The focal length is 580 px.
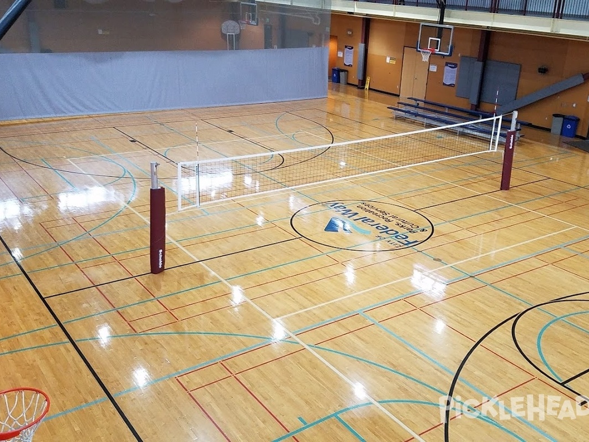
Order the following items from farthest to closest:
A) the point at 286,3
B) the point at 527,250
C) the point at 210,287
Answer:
the point at 286,3 → the point at 527,250 → the point at 210,287

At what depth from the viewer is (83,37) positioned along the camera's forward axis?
22388 millimetres

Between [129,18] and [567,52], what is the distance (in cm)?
1700

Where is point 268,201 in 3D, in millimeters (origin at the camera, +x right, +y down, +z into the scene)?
(-624, -459, 14037)

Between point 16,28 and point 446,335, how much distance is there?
19.3 metres

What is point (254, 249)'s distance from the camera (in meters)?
11.4

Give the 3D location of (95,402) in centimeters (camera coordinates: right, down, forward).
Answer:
(-242, 220, 712)

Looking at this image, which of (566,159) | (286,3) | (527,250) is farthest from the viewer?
(286,3)

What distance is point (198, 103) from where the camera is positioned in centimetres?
2541

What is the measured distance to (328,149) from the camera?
63.0 ft

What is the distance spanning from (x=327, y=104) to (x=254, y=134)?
747cm

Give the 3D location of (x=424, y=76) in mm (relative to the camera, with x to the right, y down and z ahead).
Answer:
(6306, -7016, 28169)

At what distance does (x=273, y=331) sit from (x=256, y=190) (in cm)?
649

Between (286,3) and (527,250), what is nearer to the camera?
(527,250)

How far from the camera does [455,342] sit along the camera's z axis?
8605mm

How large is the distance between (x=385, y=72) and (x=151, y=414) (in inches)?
1036

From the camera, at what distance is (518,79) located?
23786 mm

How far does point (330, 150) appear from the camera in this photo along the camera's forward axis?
19.2 m

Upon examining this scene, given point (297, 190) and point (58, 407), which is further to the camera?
point (297, 190)

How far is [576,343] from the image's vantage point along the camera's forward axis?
8.70 metres

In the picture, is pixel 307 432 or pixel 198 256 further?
pixel 198 256

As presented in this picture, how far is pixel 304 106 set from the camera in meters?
26.3

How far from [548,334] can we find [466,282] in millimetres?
1839
